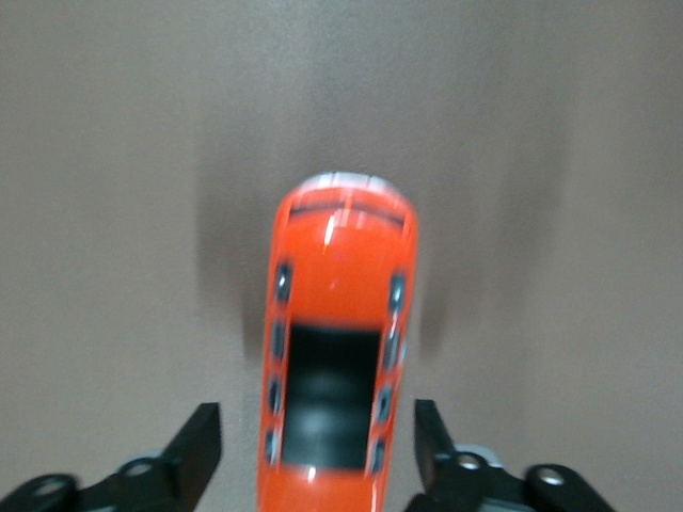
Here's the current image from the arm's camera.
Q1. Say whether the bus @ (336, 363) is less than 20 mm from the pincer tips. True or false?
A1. false

